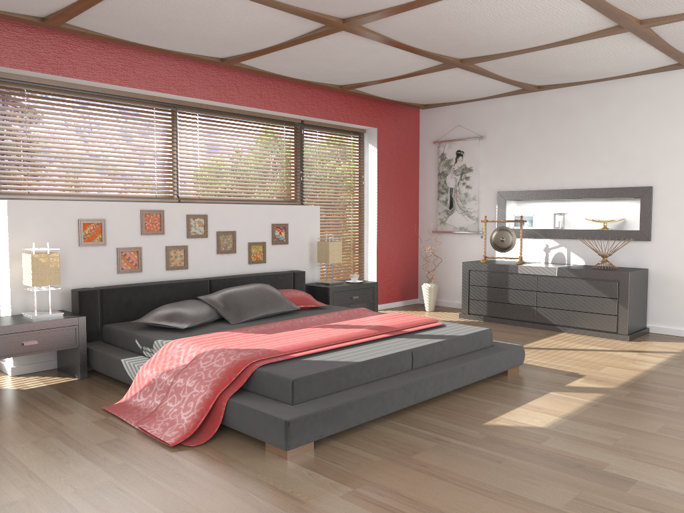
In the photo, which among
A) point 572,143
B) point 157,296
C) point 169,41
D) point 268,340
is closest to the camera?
point 268,340

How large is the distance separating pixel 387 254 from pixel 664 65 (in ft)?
11.0

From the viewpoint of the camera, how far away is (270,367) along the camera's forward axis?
10.00 ft

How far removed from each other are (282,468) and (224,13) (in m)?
2.70

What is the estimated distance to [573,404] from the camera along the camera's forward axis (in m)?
3.43

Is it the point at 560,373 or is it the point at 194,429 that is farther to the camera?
the point at 560,373

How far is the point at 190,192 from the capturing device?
5295 millimetres

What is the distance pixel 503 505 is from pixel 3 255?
3615 millimetres

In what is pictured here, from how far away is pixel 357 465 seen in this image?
258cm

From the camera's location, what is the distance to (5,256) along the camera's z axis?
4.06 metres

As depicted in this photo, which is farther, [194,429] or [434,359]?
[434,359]

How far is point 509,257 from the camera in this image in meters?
6.21

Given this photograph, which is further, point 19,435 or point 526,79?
point 526,79

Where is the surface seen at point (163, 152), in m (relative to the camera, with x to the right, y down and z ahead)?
(-1.53, -0.89, 5.07)

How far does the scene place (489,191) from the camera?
6.70 meters

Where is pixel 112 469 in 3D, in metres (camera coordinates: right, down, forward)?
(-0.99, 0.92, 2.55)

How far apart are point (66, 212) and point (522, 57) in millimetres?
3688

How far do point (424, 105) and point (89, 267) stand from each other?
4.20 metres

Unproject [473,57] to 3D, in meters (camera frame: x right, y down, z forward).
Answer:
(1.07, -1.63, 4.83)

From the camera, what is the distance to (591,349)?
486 centimetres

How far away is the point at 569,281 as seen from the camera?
5535 mm

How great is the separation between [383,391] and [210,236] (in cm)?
261

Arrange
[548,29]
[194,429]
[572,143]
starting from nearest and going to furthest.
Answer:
[194,429], [548,29], [572,143]
